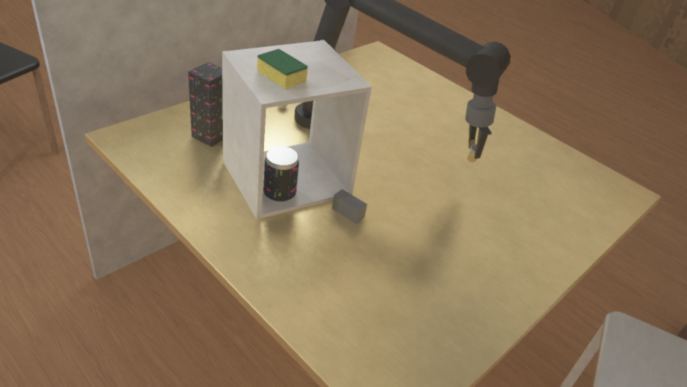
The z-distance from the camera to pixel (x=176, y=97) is 1.86 m.
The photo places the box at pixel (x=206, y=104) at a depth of 1.48 m.
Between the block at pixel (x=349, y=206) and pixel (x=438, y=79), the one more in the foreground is the block at pixel (x=349, y=206).
